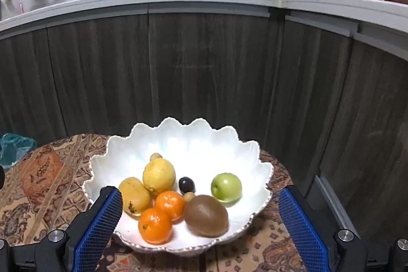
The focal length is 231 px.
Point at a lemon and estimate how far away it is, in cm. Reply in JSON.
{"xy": [159, 177], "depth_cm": 33.7}
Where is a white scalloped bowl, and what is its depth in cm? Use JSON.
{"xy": [234, 150], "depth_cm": 41.0}
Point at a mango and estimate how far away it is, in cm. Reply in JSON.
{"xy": [134, 195], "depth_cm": 31.5}
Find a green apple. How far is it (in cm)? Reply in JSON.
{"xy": [226, 186], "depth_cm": 33.3}
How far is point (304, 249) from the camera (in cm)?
7.9
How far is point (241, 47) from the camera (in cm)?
73.2
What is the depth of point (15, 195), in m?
0.320
